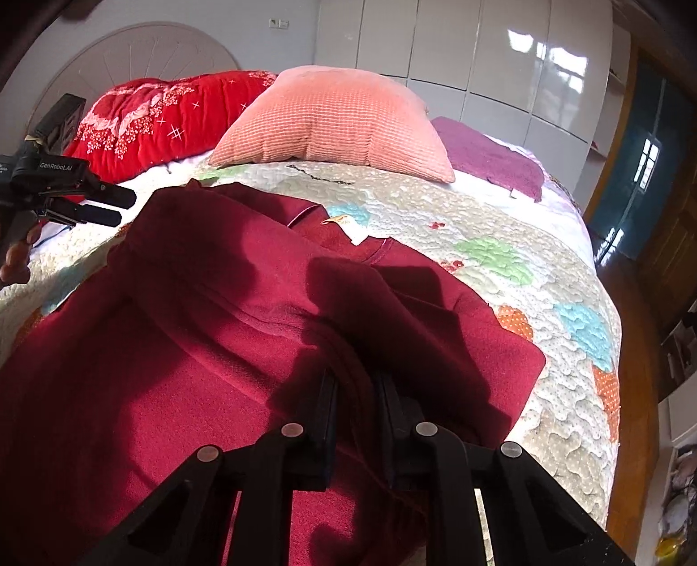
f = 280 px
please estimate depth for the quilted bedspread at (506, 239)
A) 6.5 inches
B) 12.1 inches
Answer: B
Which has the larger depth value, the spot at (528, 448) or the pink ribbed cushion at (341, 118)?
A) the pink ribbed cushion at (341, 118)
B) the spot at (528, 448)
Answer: A
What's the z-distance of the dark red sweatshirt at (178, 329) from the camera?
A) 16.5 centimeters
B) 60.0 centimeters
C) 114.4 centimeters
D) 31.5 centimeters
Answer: A
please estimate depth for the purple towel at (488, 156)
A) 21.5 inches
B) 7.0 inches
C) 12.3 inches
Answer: A
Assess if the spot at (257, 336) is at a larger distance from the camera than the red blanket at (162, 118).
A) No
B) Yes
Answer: A
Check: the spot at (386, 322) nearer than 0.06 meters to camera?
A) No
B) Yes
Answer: A
